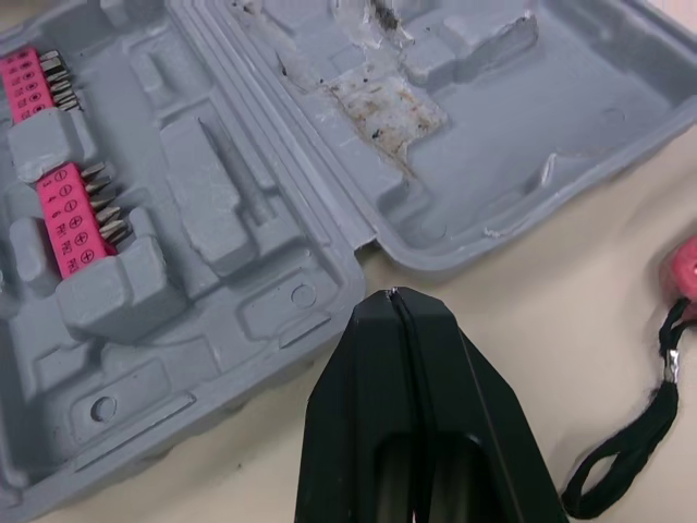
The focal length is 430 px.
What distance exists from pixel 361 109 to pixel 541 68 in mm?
72

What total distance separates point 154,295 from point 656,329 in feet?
0.496

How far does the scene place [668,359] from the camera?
0.400 feet

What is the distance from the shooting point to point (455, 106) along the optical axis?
166 millimetres

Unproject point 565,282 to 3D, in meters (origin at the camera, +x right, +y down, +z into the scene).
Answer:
(0.068, 0.006, 0.135)

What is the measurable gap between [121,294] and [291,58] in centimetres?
11.9

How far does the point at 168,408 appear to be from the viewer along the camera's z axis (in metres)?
0.115

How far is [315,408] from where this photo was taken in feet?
0.213

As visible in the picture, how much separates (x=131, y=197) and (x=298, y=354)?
0.096 metres

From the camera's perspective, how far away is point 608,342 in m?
0.127

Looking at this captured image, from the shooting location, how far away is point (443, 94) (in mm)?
168

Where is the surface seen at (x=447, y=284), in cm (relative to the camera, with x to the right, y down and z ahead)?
(3.2, 0.7, 14.0)

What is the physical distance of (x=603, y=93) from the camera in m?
0.157

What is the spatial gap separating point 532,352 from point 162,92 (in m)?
0.171

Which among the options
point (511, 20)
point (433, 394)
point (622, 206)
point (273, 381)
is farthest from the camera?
point (511, 20)

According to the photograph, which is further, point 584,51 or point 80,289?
point 584,51

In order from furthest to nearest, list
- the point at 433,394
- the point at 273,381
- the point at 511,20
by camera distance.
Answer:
1. the point at 511,20
2. the point at 273,381
3. the point at 433,394

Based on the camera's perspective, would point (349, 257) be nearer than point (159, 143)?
Yes

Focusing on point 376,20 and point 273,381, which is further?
point 376,20

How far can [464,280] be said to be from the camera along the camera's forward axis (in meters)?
0.140

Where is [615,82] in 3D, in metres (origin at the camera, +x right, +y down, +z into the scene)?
(0.098, -0.067, 0.158)

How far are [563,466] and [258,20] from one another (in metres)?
0.209

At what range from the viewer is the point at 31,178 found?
0.155 m
